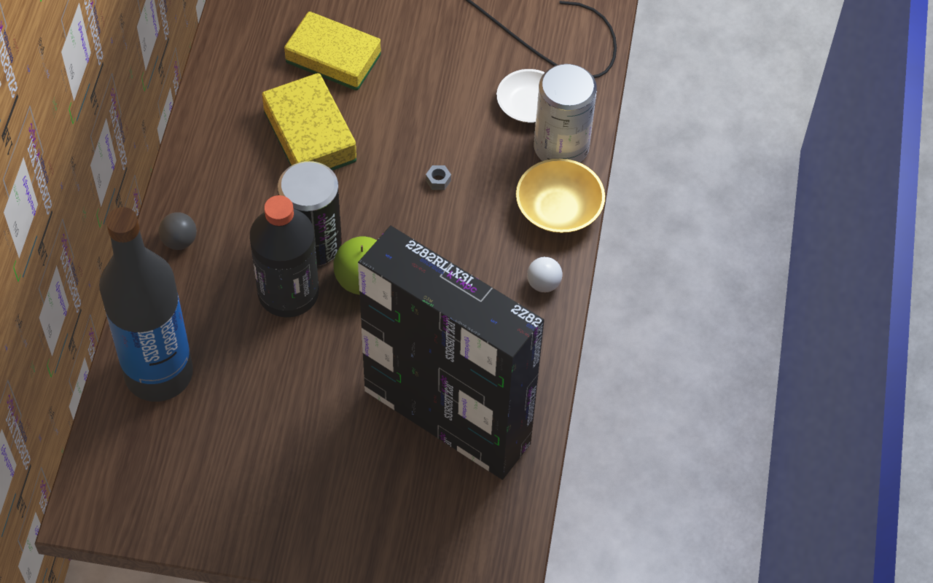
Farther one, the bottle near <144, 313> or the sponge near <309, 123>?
The sponge
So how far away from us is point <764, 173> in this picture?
3.25 m
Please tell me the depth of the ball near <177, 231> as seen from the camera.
2.15 m
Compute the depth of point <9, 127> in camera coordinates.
2.27 m
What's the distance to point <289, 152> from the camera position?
2.22 m
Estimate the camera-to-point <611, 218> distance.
3.20 m
